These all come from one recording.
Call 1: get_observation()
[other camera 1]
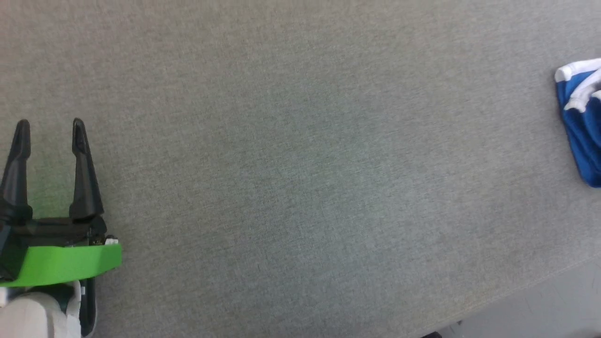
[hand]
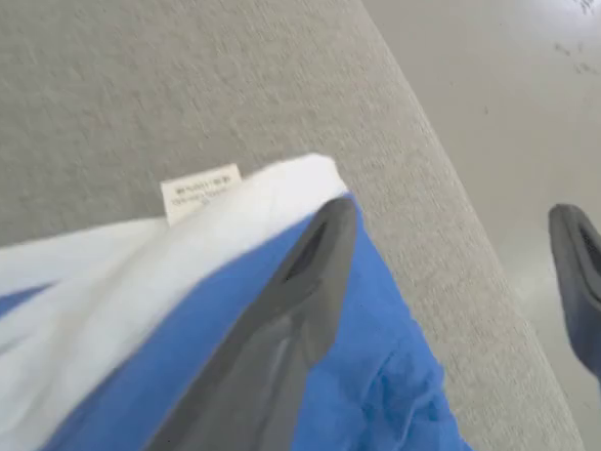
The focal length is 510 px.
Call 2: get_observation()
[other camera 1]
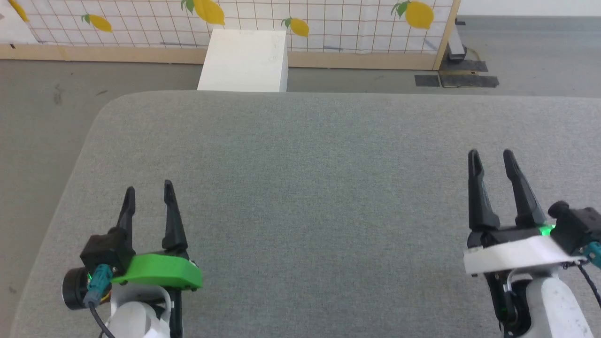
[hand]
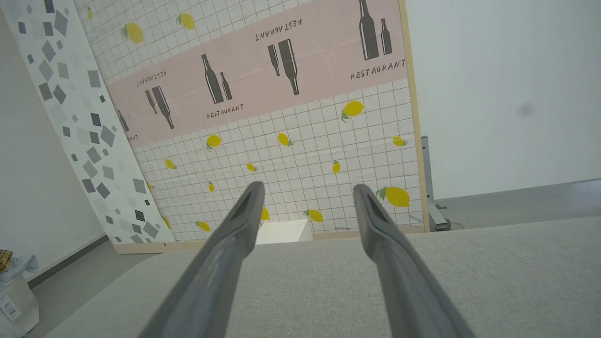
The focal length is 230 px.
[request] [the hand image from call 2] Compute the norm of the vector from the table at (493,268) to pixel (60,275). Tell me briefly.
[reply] approx 218.9 centimetres
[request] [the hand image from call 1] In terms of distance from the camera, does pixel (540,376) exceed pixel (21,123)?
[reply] yes
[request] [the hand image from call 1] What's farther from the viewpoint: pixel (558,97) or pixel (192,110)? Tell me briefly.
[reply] Probably pixel (558,97).
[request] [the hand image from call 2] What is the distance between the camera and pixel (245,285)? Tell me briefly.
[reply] Around 37.1 centimetres.
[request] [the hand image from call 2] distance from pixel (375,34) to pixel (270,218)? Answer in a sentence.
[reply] That's roughly 80.8 centimetres.
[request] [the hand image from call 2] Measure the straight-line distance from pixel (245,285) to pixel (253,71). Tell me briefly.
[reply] 72.5 centimetres or so.
